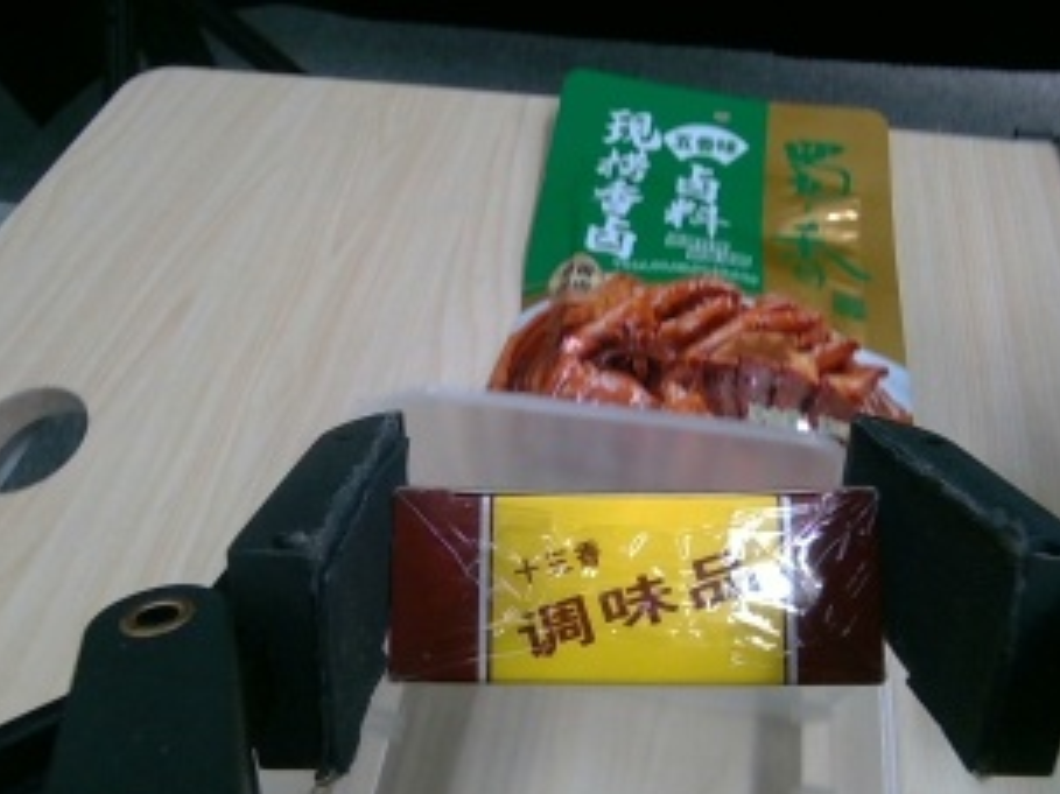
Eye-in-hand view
[INFO] the orange-banded packet grip opening: 0.021 m
[INFO] the orange-banded packet length: 0.055 m
[INFO] the orange-banded packet range from camera: 0.085 m
